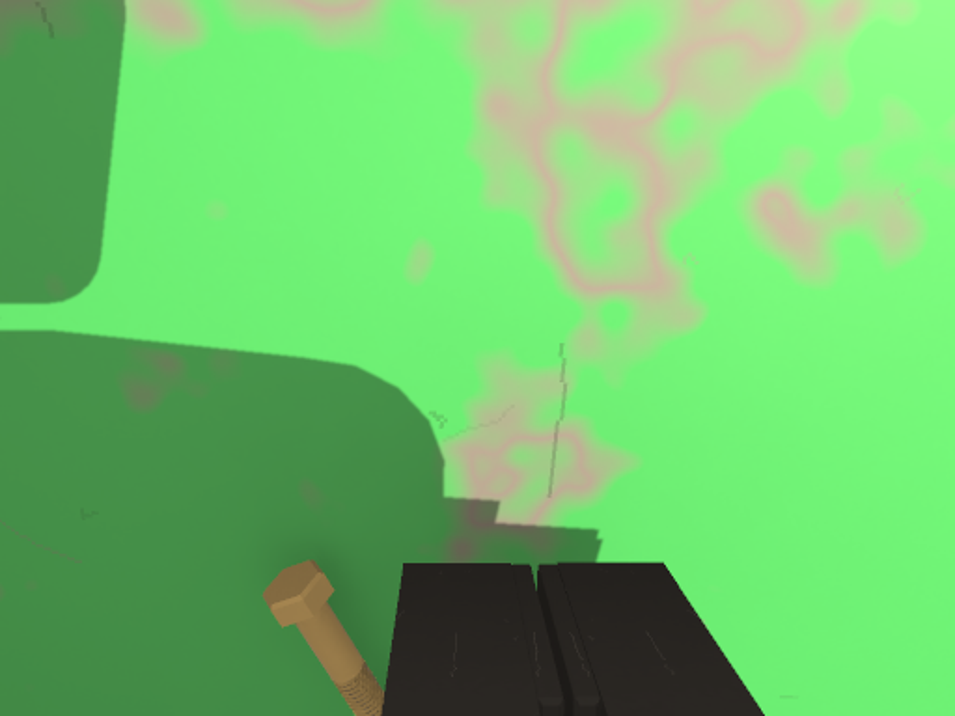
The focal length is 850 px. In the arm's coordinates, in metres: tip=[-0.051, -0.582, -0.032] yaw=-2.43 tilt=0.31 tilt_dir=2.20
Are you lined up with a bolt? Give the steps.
Bolt: pixel (325, 633)
Spot straight below the gripper: (526, 563)
Gap right in the picture ≈ -0.026 m
Gap up in the picture ≈ -0.006 m
Picture right, in the arm's axes = (cos(yaw), sin(yaw)) = (cos(-2.43), sin(-2.43)) = (-0.757, -0.653)
Picture up, in the arm's axes = (-sin(yaw), cos(yaw)) = (0.653, -0.757)
Move = gap right · picture right + gap up · picture up = -0.026 · (-0.757, -0.653) + (-0.006) · (0.653, -0.757) = (0.016, 0.022) m
Target = tip + move = (-0.051, -0.582) + (0.016, 0.022) = (-0.035, -0.560) m
Distance to move = √(0.016² + 0.022²) = 0.027 m
Lined up (within 0.02 m)? 0.027 ≥ 0.02, so no
